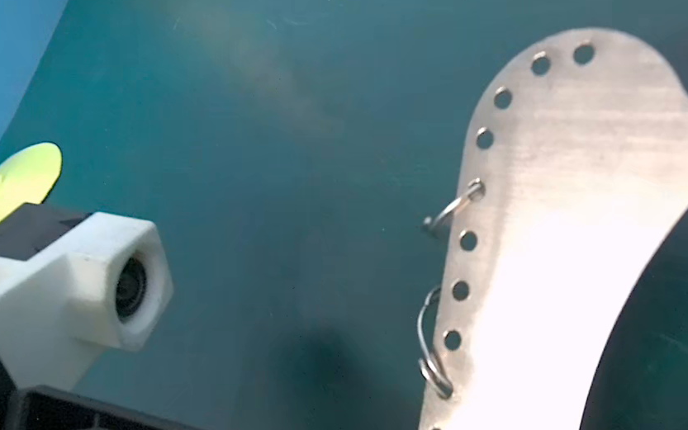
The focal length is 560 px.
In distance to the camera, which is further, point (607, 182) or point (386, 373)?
point (386, 373)

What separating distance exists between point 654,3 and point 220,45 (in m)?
0.239

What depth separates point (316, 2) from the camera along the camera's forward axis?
0.280 metres

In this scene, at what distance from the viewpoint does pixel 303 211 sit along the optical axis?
0.716ft

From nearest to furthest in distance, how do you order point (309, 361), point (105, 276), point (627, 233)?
point (627, 233), point (105, 276), point (309, 361)

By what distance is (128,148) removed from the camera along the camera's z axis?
359mm

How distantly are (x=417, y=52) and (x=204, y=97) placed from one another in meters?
0.146

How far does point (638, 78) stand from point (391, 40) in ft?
0.374

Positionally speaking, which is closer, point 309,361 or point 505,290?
point 505,290

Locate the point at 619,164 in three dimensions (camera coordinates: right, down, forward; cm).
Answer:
(6.5, -1.1, 12.6)

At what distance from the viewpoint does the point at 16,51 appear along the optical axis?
0.605 m

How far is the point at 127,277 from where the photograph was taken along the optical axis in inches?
6.62

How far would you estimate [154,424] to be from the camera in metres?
0.119

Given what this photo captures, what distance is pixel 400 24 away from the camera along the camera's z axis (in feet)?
0.751

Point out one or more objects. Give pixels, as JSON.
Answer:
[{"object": "keyring", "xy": [424, 345]}]

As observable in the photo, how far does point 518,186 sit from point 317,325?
83 millimetres

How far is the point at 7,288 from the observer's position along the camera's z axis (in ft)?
0.471

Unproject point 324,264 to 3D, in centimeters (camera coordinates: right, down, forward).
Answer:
(-0.6, 1.7, 19.7)
